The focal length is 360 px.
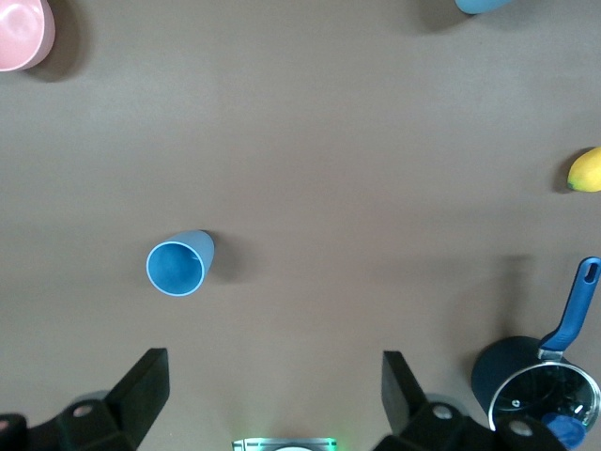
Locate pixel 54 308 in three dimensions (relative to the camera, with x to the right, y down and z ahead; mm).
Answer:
(-425, 140, 617)

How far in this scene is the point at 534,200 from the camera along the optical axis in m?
0.559

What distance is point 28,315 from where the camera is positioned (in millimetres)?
621

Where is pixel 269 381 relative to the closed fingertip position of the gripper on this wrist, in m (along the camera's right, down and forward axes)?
(-0.050, 0.217, 0.484)

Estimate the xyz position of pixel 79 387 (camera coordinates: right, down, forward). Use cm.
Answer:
(-40.8, 29.3, 65.7)

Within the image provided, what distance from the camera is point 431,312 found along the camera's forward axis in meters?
0.609

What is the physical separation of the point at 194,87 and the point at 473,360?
2.099 feet

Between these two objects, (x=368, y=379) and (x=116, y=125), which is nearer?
(x=116, y=125)

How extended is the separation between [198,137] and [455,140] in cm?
38.4

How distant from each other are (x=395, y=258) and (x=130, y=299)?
0.447 metres

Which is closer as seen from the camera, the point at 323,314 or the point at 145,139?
the point at 145,139

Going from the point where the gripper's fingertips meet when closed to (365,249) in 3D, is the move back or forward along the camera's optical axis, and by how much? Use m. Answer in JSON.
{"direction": "forward", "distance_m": 0.419}

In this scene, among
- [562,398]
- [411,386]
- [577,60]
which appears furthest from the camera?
[562,398]

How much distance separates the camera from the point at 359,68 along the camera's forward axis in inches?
20.29

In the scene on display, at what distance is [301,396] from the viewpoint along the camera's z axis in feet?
2.150

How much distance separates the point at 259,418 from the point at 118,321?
1.011 feet

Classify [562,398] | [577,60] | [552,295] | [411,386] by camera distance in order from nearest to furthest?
[411,386] → [577,60] → [562,398] → [552,295]

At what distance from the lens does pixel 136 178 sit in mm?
559

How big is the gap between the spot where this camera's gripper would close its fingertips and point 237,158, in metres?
0.428

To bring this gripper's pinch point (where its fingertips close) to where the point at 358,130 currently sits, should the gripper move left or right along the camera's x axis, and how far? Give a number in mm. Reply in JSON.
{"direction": "right", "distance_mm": 93}

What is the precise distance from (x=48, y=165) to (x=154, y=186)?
167 mm

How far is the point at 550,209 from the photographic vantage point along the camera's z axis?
22.17 inches

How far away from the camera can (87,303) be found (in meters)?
0.614

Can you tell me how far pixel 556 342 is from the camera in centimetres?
53.1

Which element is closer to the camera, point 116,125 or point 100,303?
point 116,125

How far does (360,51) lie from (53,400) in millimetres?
800

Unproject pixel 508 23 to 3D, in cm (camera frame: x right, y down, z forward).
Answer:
(28.5, -28.2, 49.8)
